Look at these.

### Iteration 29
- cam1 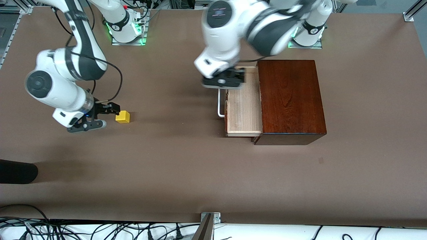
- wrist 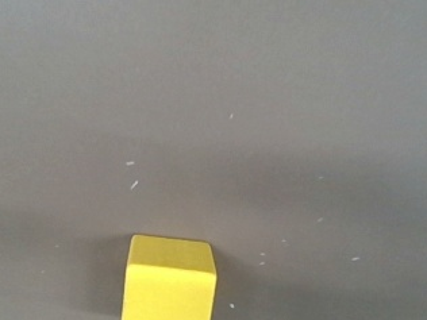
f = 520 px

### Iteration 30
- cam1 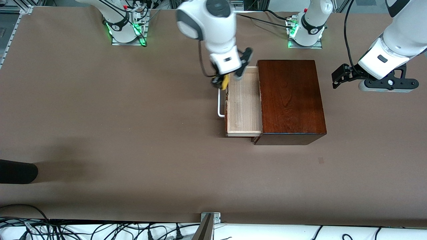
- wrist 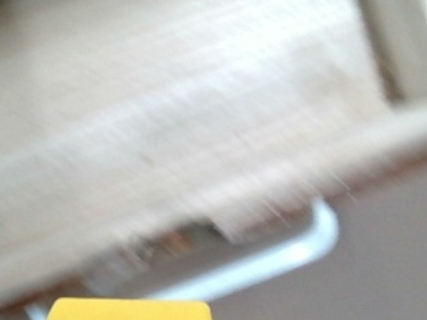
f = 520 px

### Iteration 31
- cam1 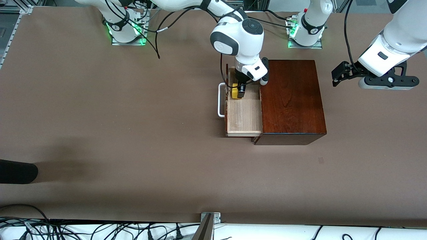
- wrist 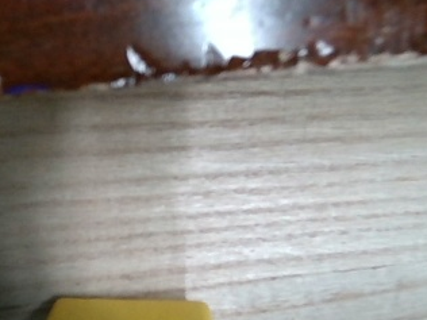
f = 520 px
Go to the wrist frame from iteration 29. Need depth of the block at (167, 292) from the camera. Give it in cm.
29.0 cm
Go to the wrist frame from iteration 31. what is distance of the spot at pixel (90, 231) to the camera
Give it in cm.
16.1 cm
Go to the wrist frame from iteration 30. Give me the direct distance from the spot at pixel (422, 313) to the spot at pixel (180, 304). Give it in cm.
35.5 cm
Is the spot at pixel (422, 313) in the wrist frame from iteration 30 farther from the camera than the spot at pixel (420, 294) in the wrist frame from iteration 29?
yep
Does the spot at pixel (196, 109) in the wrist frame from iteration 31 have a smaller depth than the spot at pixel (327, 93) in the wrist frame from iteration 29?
yep
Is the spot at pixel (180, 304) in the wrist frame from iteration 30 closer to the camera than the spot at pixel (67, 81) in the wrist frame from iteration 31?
nope
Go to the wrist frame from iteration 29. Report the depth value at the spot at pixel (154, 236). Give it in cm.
33.2 cm
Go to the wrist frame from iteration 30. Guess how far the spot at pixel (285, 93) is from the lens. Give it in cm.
29.8 cm
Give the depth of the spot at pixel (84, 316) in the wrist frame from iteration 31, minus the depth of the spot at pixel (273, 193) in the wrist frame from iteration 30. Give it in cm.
-10.2 cm
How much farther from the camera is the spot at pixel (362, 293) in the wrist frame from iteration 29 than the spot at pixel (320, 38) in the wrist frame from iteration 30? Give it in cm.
5.1 cm
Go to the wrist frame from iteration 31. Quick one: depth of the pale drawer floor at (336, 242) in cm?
18.4 cm
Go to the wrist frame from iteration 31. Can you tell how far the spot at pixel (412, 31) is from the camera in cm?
8.7 cm
